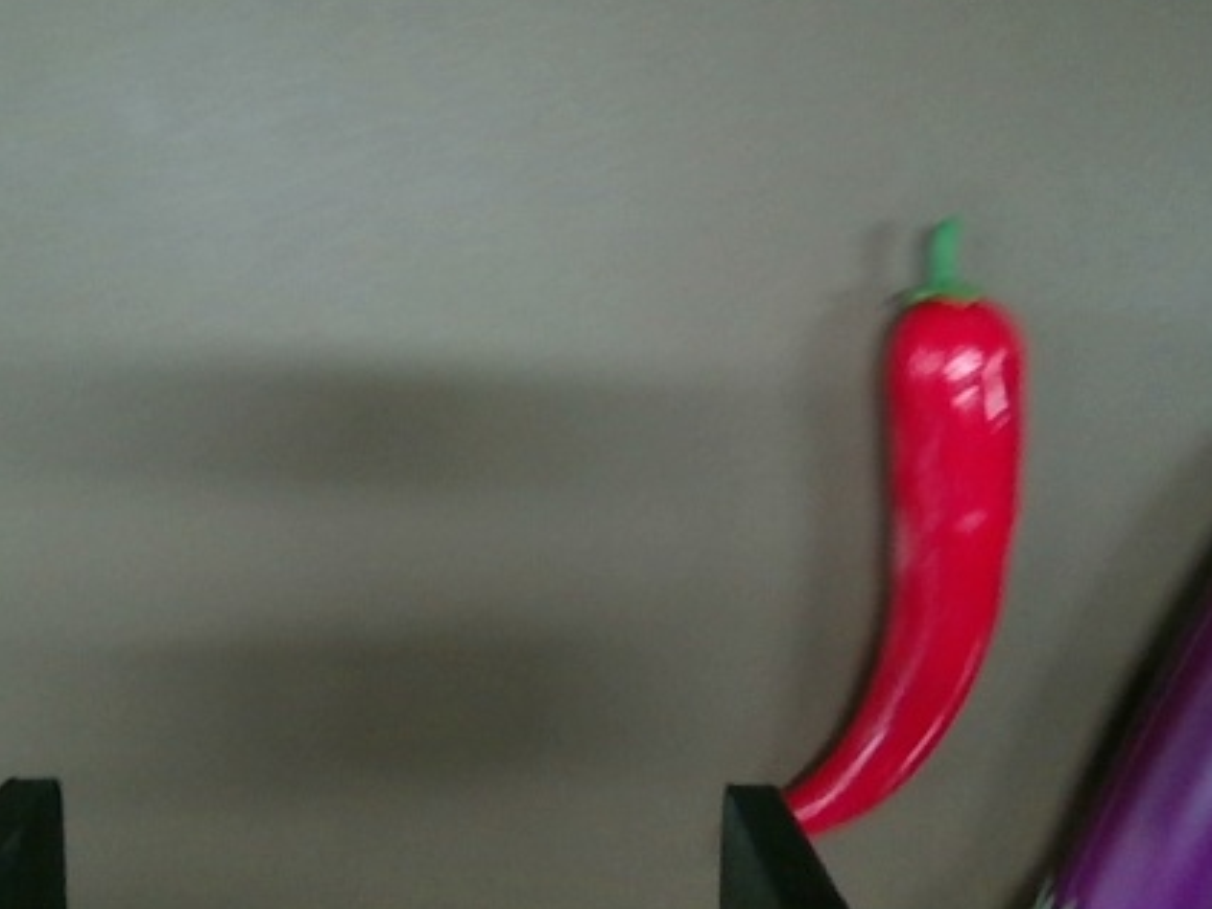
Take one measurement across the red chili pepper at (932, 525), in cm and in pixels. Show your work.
Physical size ≈ 13.5 cm
Opposite edges: (869, 810), (983, 299)
Apparent size = √((983 - 869)² + (810 - 299)²) = 524 px
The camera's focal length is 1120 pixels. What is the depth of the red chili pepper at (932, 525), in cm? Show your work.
Distance = focal length · physical size / apparent size = 1120 · 13.5 / 524 = 28.9 cm
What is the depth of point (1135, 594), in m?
0.305
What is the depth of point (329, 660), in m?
0.286
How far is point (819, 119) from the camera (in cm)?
28.3
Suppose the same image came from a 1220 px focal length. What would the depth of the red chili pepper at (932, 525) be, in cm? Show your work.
Distance = focal length · physical size / apparent size = 1220 · 13.5 / 524 = 31.4 cm
